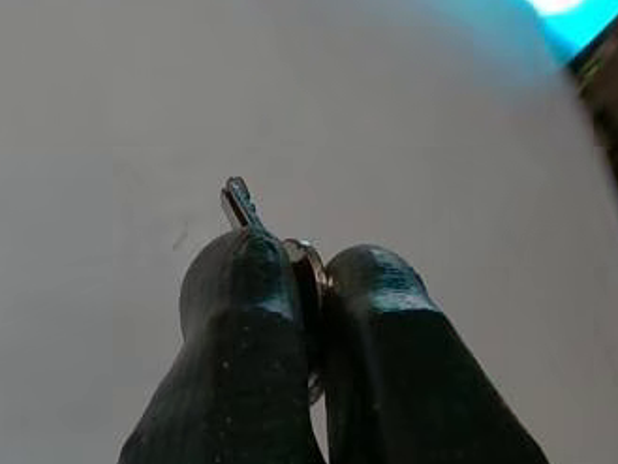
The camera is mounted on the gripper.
Depth of point [248, 149] from the viewer in cm? 20.4
Depth of point [143, 211] from the viewer in cm? 15.6
Depth of point [271, 340] from the viewer in cm? 7.1
Depth of point [198, 357] from the viewer in cm? 6.9
